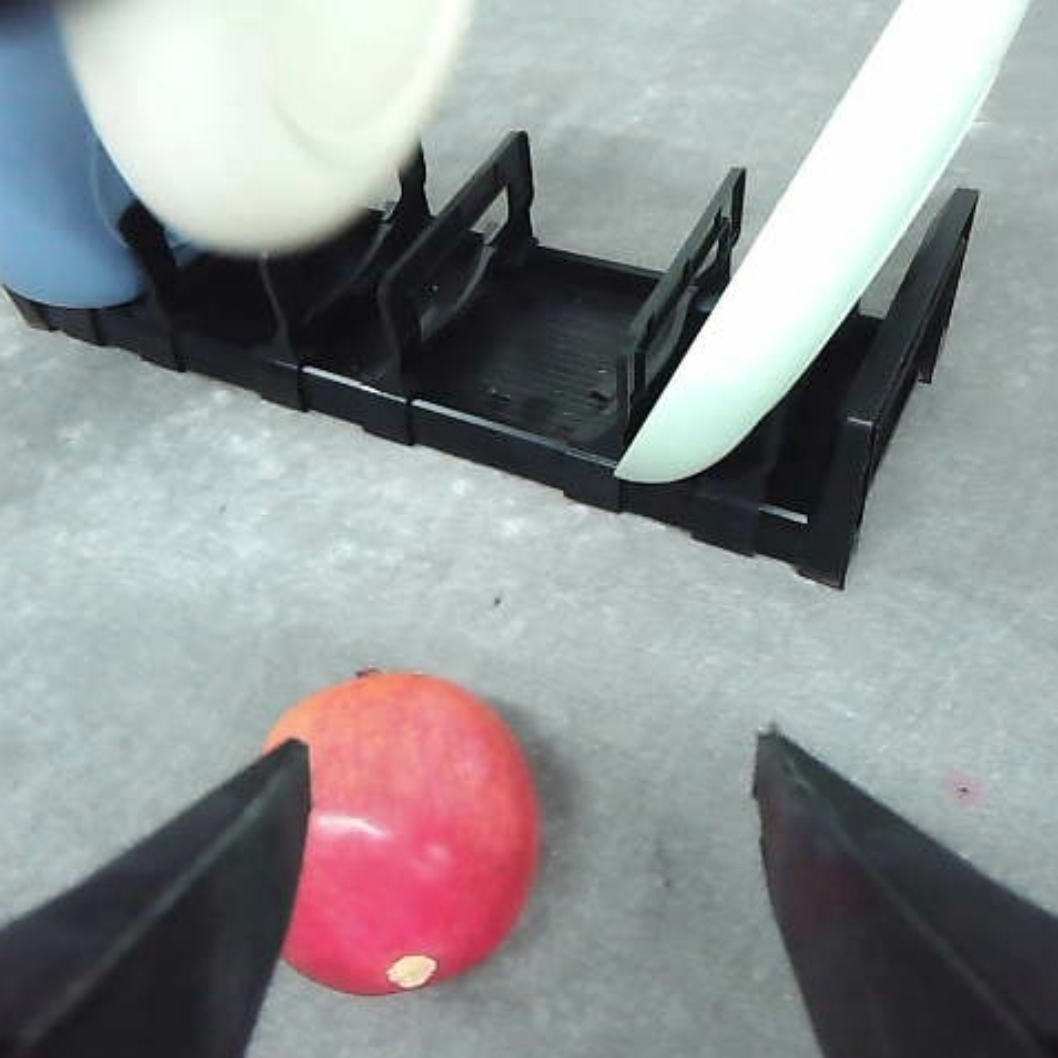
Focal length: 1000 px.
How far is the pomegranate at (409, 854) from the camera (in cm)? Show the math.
Real span: about 7.7 cm
Opposite edges: (394, 673), (421, 986)
Span in pixels = sqrt((421 - 394)^2 + (986 - 673)^2) = 314 px
Distance = focal length * real span / span in pixels = 1000 * 7.7 / 314 = 24.5 cm
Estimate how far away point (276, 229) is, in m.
0.303
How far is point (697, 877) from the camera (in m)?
0.286
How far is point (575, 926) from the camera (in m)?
0.282
